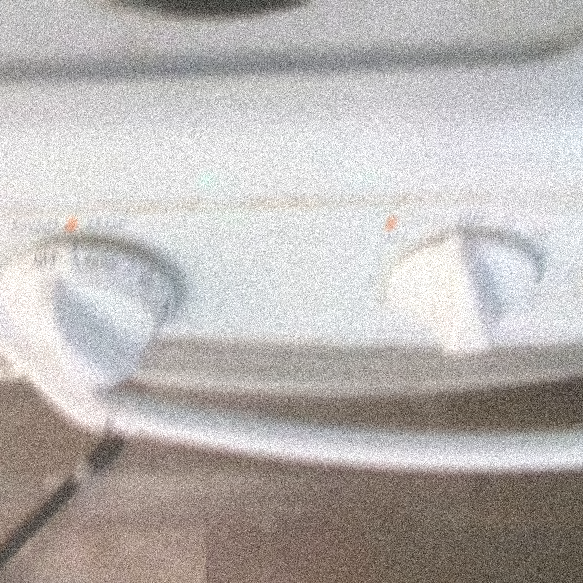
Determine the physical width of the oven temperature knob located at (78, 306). 2.1 inches.
